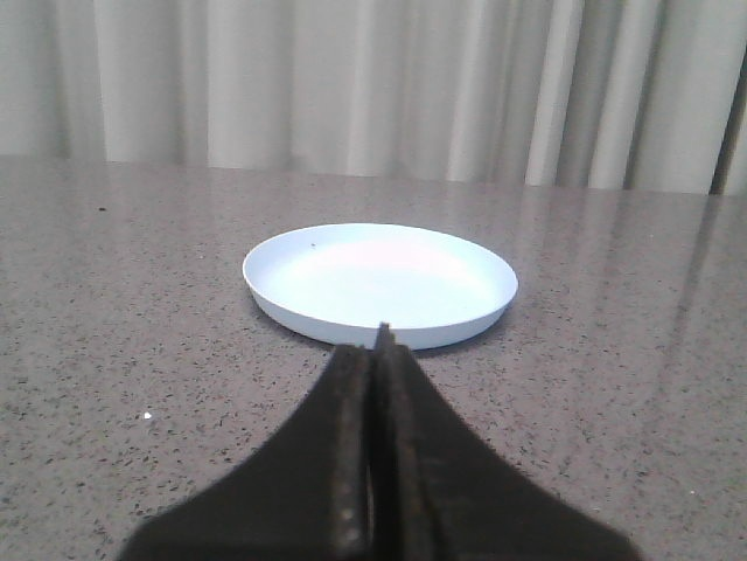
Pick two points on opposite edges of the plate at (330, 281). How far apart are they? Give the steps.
Physical span ~ 17.3 cm
Edges: (247, 282), (515, 289)
Span in pixels = sqrt((515 - 247)**2 + (289 - 282)**2) = 268 px
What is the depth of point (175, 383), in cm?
28.1
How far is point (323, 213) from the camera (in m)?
0.576
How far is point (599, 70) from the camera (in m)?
0.716
